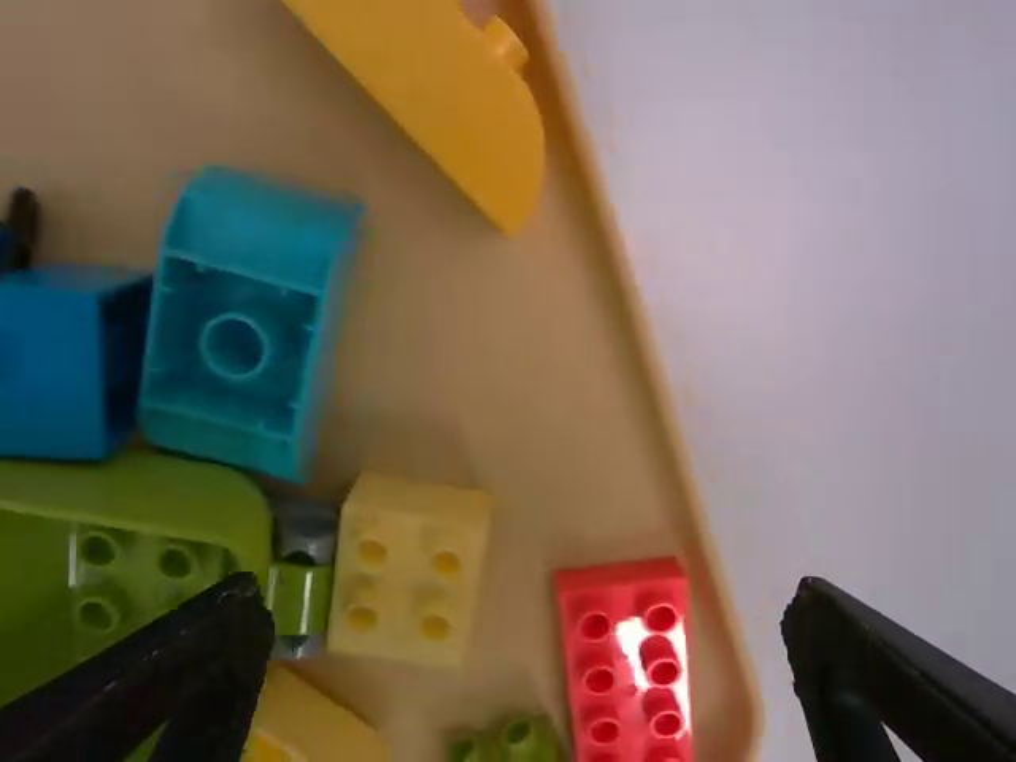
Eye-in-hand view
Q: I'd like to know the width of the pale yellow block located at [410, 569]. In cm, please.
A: 3.2 centimetres
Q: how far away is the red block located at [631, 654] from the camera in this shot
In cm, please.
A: 15.8 centimetres
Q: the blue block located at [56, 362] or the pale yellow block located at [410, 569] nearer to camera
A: the blue block
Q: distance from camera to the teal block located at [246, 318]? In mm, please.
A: 119 millimetres
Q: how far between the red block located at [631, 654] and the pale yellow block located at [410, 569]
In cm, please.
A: 6.3 centimetres
